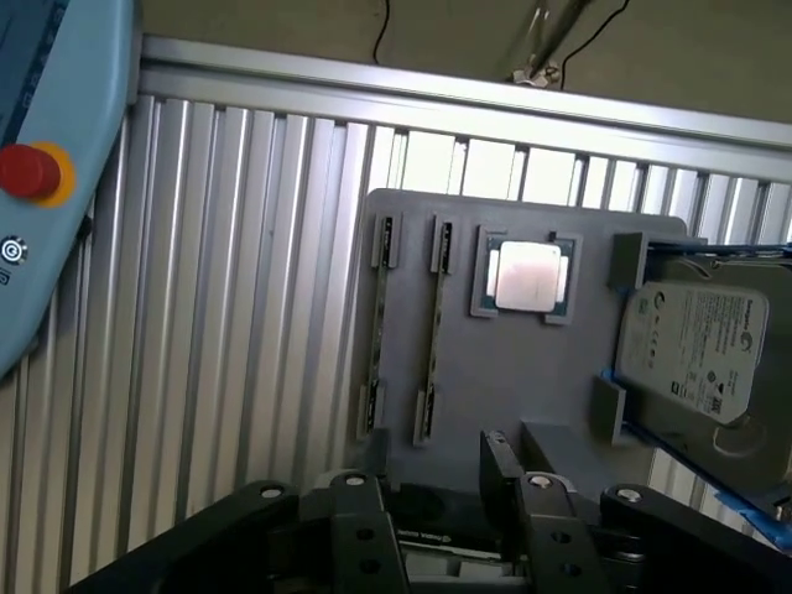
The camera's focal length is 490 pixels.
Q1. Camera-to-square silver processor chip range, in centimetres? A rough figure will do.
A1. About 30 centimetres

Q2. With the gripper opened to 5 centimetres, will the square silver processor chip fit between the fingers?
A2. Yes

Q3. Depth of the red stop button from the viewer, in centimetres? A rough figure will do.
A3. About 26 centimetres

